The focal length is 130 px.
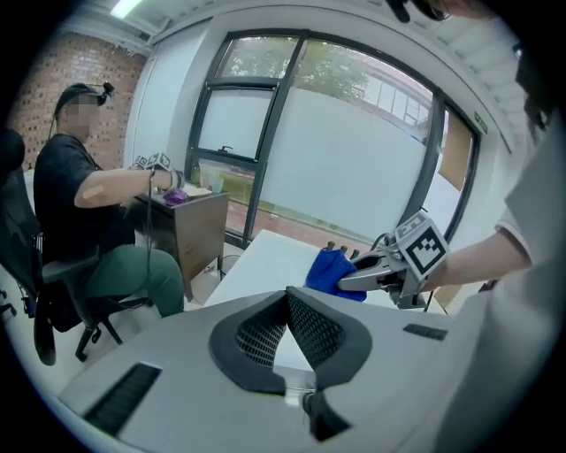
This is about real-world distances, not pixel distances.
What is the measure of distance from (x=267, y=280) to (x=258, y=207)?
961 mm

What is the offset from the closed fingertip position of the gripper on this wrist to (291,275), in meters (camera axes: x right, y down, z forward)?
(0.032, 0.195, 0.535)

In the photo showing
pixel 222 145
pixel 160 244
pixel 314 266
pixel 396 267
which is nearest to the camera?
pixel 396 267

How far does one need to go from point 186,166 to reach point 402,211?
2.46m

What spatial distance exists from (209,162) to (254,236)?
1001 millimetres

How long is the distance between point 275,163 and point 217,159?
2.017ft

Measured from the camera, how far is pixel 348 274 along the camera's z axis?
223mm

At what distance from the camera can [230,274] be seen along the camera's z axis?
1.646 feet

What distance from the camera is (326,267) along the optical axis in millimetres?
233

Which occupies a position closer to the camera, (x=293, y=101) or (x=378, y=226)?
(x=293, y=101)

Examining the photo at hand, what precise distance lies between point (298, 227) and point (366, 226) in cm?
73.4

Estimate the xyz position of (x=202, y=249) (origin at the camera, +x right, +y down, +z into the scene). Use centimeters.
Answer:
(-53.4, 15.2, 79.5)

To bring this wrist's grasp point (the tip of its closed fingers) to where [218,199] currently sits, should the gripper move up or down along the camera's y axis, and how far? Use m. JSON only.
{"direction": "up", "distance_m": 0.222}

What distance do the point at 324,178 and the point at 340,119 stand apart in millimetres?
572

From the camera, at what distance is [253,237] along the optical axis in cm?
153.4

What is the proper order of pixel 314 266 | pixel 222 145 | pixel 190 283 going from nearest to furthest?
pixel 314 266 < pixel 190 283 < pixel 222 145

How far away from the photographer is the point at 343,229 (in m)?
1.34

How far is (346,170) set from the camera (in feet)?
3.70

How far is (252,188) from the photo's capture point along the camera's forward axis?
1.26 metres

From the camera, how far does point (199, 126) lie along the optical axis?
1113mm

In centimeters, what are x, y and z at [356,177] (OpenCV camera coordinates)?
(69.5, -46.1, 113.5)

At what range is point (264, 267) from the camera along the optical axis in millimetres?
629

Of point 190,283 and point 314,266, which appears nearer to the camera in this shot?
point 314,266

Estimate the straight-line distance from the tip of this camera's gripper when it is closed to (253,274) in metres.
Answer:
0.50

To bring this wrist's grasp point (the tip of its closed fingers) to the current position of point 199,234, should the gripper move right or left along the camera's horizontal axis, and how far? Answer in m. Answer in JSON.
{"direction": "left", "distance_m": 0.512}

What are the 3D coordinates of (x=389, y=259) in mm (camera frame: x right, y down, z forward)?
(176, 56, 184)
